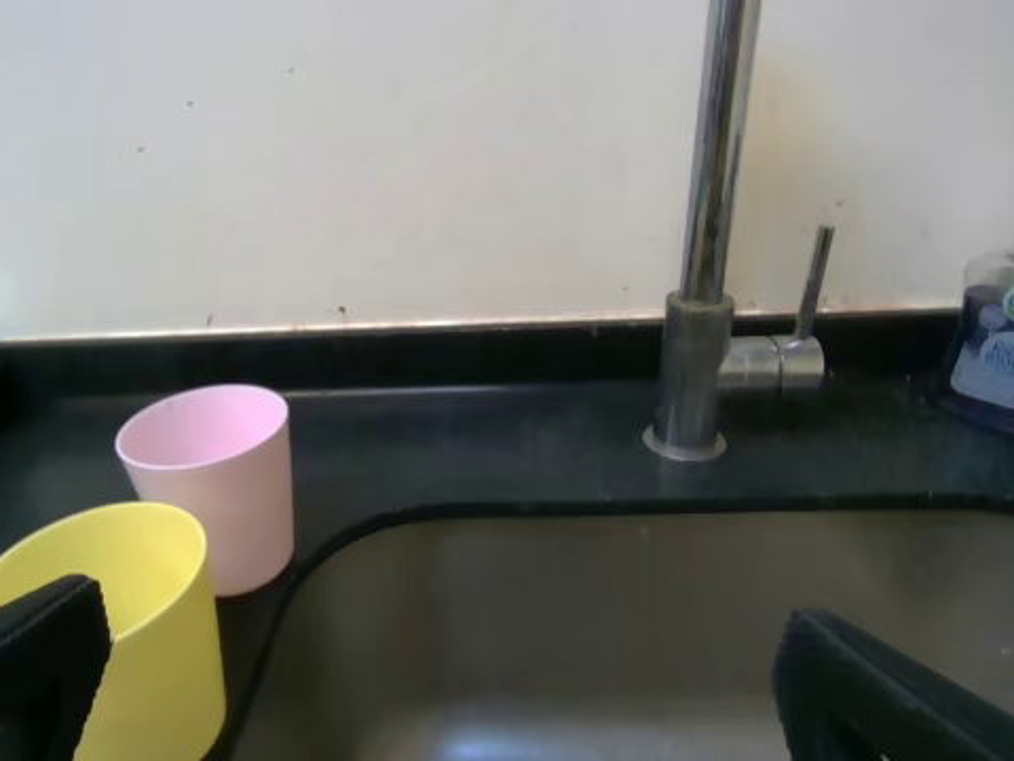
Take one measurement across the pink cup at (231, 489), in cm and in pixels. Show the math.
Real size ≈ 6.5 cm
Opposite edges: (139, 497), (291, 485)
Size in pixels = √((291 - 139)² + (497 - 485)²) = 152 px
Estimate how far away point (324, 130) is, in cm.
44.8
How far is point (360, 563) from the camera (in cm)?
36.5
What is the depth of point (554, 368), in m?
0.494
